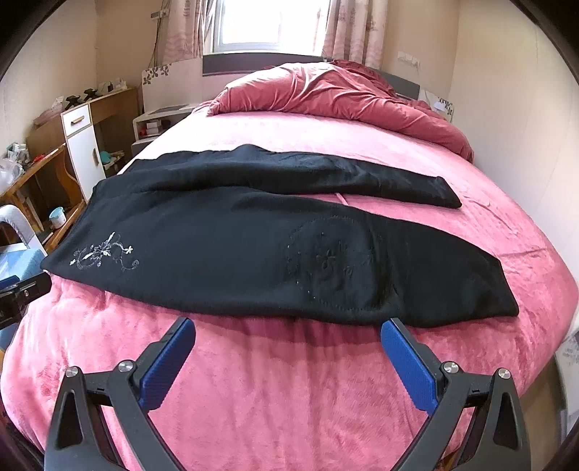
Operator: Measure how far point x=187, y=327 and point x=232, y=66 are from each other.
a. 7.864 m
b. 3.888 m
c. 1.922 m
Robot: c
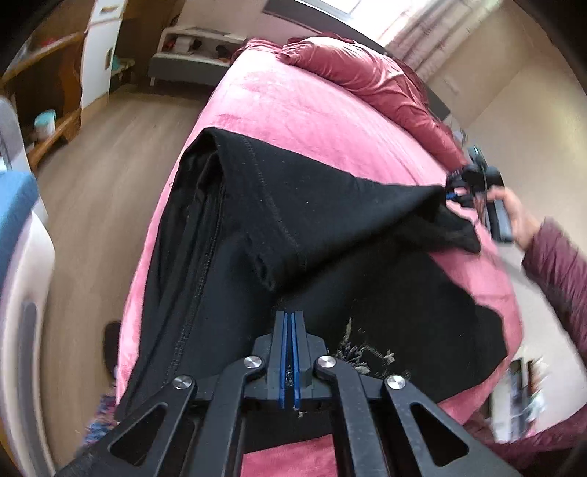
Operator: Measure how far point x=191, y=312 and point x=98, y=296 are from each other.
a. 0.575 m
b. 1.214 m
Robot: a
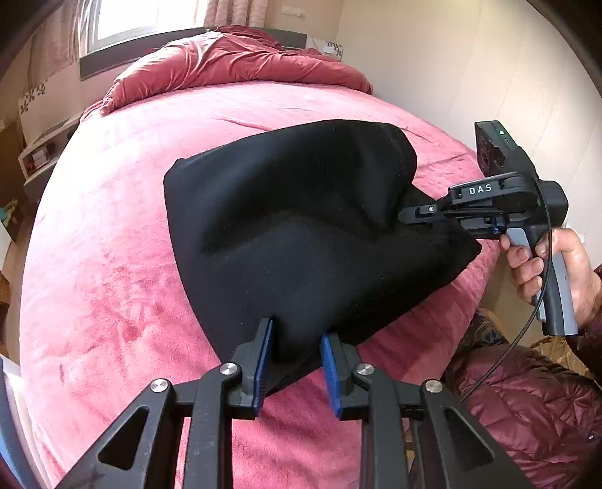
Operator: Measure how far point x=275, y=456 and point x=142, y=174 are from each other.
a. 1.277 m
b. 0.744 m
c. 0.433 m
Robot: c
